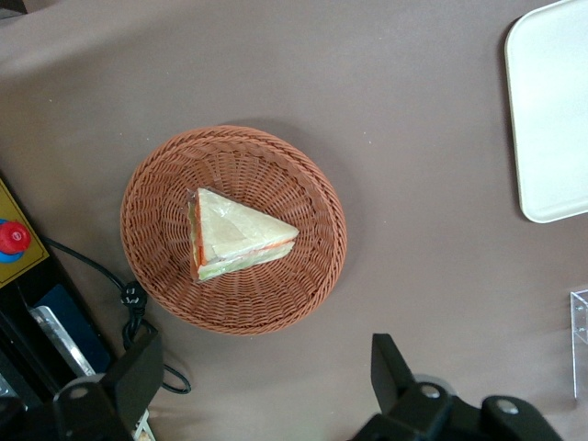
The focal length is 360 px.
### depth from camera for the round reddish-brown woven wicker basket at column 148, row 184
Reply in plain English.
It's 17.7 inches away.

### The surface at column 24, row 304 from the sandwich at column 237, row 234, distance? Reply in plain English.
It comes to 11.8 inches.

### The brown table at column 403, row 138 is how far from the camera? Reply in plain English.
Looks like 18.1 inches.

